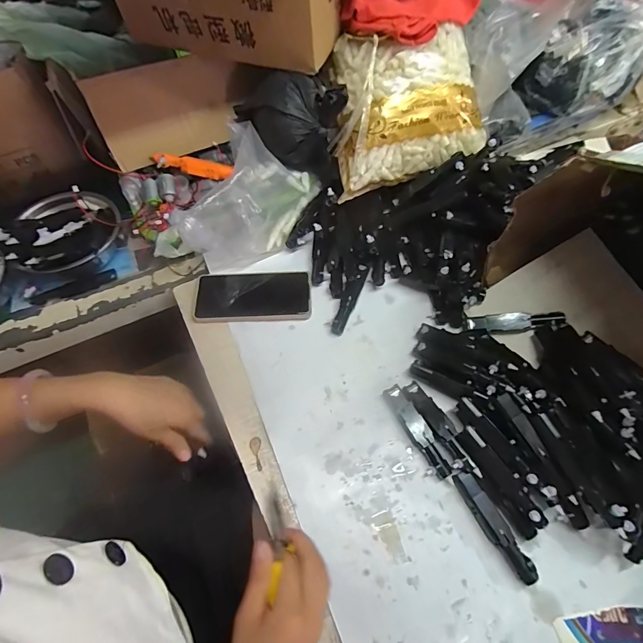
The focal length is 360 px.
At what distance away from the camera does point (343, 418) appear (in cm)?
45.4

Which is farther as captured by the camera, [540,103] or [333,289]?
[540,103]

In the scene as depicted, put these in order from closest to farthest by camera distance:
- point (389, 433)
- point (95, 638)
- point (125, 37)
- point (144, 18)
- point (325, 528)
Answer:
point (95, 638)
point (325, 528)
point (389, 433)
point (144, 18)
point (125, 37)

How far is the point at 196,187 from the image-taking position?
55.9 centimetres

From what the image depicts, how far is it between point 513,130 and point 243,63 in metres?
0.429

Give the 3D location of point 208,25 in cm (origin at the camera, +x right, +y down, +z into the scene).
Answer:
(-14.7, -38.5, 49.0)

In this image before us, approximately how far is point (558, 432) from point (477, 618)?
206 mm

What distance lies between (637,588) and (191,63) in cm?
83.7

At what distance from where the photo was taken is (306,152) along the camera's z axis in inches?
21.10

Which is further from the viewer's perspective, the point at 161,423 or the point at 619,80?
the point at 619,80

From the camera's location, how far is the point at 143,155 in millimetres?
558

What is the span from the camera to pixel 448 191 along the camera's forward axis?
1.741ft

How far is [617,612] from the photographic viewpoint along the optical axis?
13.59 inches

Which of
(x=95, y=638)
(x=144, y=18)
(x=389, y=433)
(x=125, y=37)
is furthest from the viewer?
(x=125, y=37)

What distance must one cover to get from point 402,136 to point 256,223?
23.7cm

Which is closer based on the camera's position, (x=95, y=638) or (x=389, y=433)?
(x=95, y=638)

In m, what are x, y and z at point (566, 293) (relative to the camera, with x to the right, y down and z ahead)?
(0.333, -0.037, 0.485)

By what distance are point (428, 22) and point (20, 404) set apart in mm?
650

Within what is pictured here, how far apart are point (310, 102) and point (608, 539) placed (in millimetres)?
634

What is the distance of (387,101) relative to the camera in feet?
1.631

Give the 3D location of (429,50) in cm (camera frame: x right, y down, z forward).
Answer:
(14.6, -36.2, 49.3)

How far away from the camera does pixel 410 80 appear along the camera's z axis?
1.614ft

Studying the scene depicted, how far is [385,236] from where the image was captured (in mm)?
558
